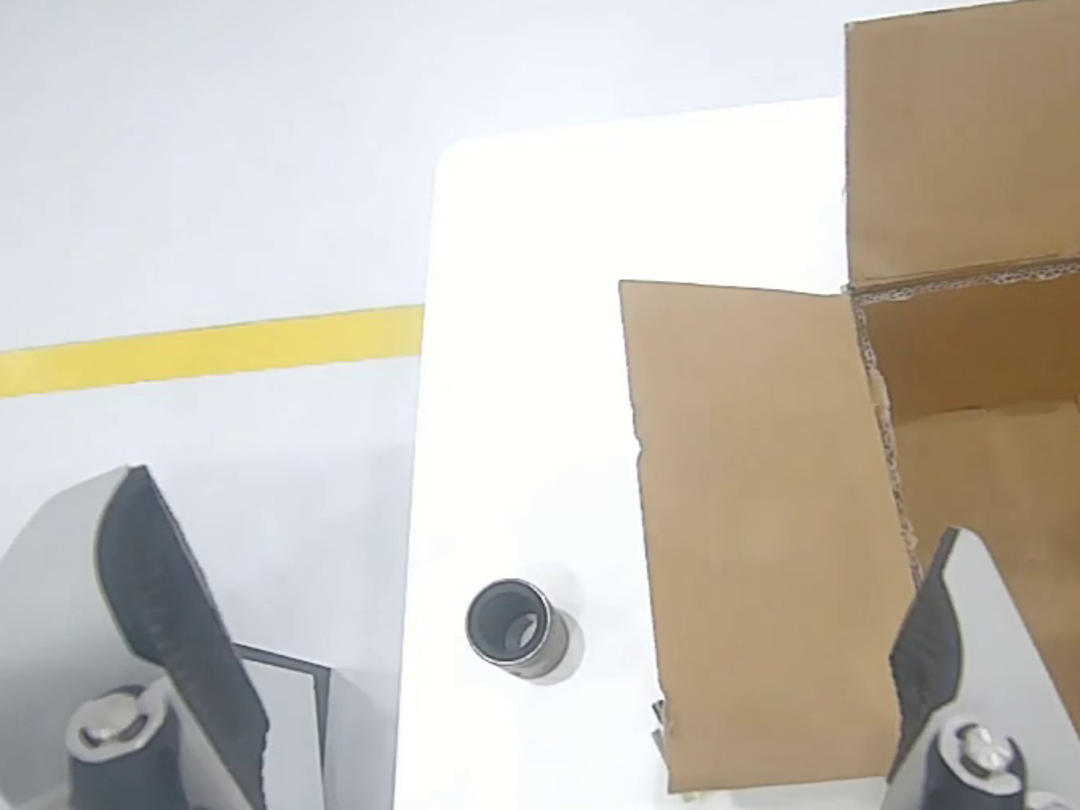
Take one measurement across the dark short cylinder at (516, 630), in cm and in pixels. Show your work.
True size ≈ 4.9 cm
Edges: (486, 661), (547, 600)
Size in the image = sqrt((547 - 486)^2 + (661 - 600)^2) = 86 px
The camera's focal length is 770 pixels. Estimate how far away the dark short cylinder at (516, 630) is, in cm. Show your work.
Distance = focal length * true size / size in the image = 770 * 4.9 / 86 = 43.9 cm
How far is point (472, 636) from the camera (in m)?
0.44
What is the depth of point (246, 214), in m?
1.45
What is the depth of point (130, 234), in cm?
146.9
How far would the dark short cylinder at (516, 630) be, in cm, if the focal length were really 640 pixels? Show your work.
Distance = focal length * true size / size in the image = 640 * 4.9 / 86 = 36.5 cm
